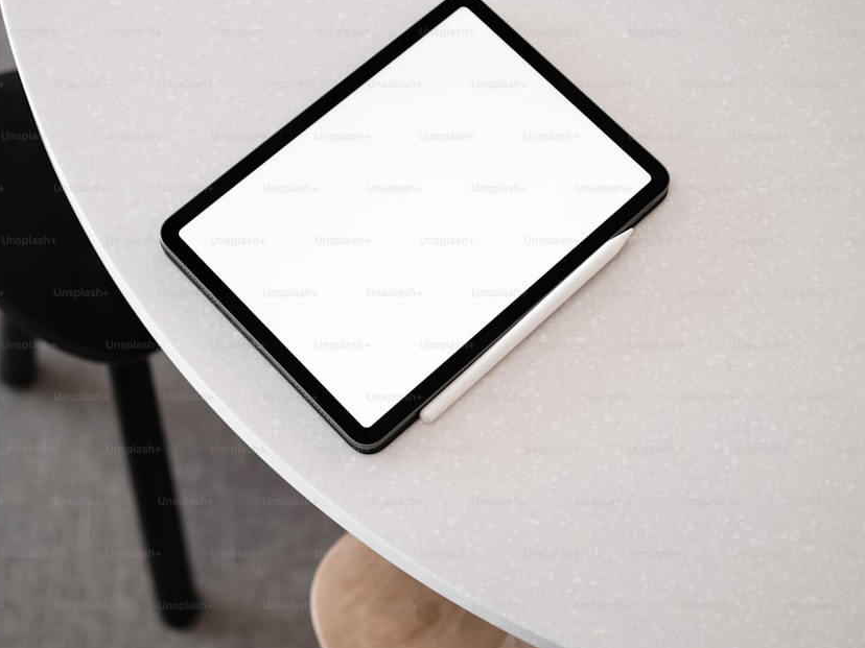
How far into the scene is the black chair leg seen at <155, 490>, counting from the camera? No need to be exact.
53 in.

Please identify which of the black chair and the stylus seen at <523, 327> is nearest the camera.
The stylus.

I want to know how far the tablet seen at <413, 218> is from the black chair seen at <53, 293>. No need to be exact.
15 in.

From where this photo was taken, how far away is the tablet? No need to be exact.
34 in.

Measure the straight-line distance from the stylus seen at <523, 327> to the black chair leg seen at <155, 490>. No need to be exact.
23 in.

How far is the spot at pixel <575, 116> from me, looking through this camera? No need to be exact.
35 in.

